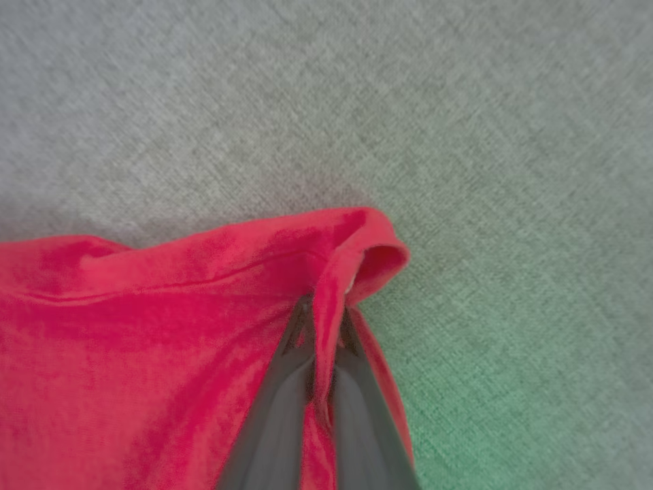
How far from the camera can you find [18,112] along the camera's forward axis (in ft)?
0.287

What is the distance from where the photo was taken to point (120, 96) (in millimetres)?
85

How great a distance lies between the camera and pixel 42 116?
8.6 cm

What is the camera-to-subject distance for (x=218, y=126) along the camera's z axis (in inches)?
3.53

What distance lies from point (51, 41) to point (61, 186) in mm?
36

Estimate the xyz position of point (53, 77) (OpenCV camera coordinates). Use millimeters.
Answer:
(-70, -43, 85)

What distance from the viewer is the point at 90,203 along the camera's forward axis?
8.8 cm

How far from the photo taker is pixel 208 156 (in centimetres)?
9.0

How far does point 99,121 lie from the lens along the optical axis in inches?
3.38

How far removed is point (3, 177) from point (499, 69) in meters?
0.139

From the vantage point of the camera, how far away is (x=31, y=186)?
89mm

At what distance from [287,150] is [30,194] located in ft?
0.236

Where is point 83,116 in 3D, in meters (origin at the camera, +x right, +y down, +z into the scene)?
(-0.062, -0.033, 0.086)

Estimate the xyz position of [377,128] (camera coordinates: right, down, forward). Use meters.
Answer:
(0.014, -0.031, 0.093)

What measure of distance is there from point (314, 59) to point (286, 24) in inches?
0.44

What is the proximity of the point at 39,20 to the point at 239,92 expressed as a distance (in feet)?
0.180

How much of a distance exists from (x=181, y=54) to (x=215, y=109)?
0.017 metres

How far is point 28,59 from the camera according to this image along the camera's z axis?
0.086 m
